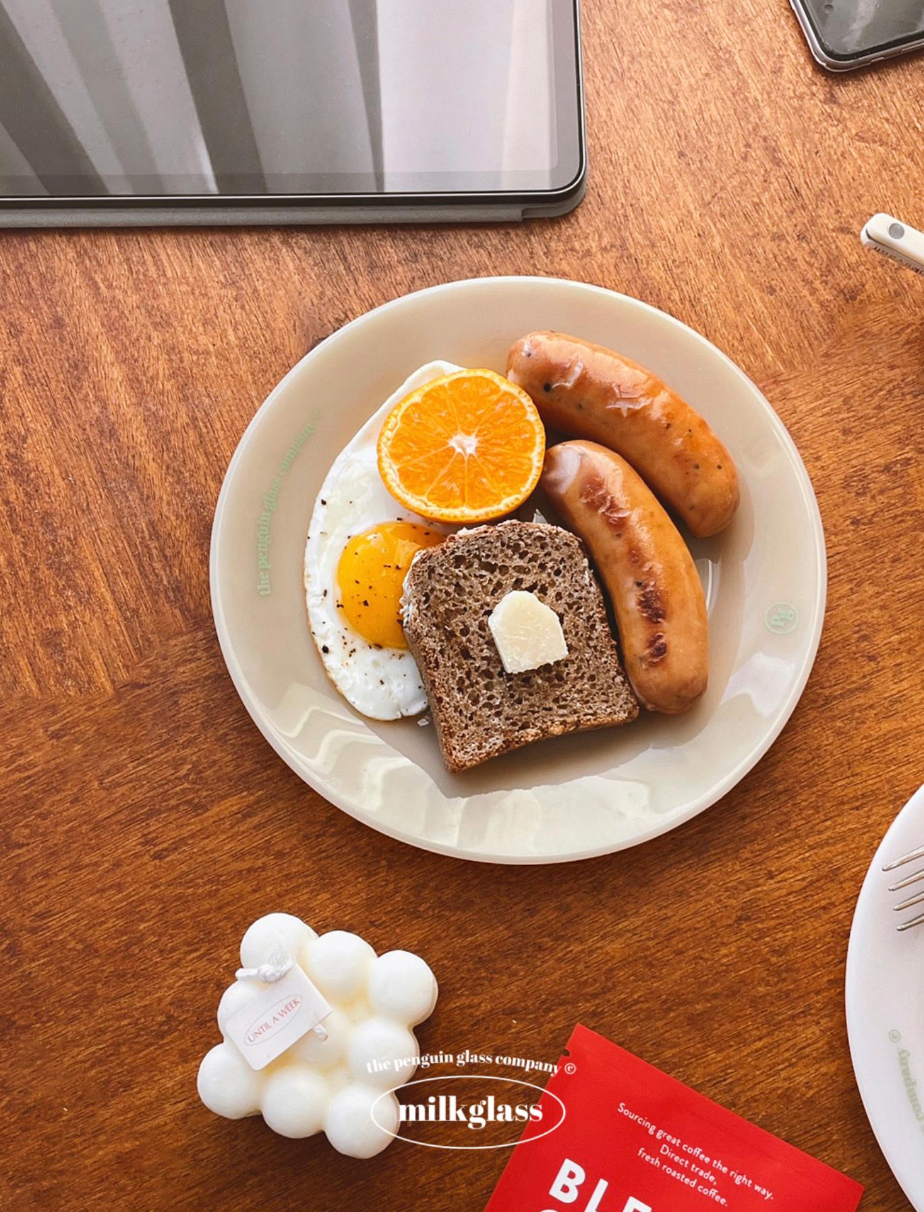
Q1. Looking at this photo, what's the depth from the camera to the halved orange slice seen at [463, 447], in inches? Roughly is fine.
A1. I'd say 22 inches.

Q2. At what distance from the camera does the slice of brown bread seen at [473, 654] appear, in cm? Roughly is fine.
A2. 56 centimeters, roughly.

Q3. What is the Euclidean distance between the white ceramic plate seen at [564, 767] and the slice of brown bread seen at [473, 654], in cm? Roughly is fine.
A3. They're about 6 centimeters apart.

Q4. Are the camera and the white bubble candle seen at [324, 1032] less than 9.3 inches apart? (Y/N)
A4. N

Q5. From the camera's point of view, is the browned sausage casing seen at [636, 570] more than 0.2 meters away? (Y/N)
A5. Y

